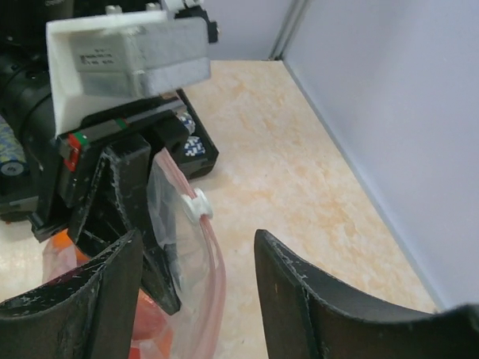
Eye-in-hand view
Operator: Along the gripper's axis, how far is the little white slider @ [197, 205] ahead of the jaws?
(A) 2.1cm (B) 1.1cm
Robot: A
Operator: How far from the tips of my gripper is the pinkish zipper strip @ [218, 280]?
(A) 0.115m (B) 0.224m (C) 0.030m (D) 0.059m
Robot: C
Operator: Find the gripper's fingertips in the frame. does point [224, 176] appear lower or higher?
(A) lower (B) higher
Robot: B
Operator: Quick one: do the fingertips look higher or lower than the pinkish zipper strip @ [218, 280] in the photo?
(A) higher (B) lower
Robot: A
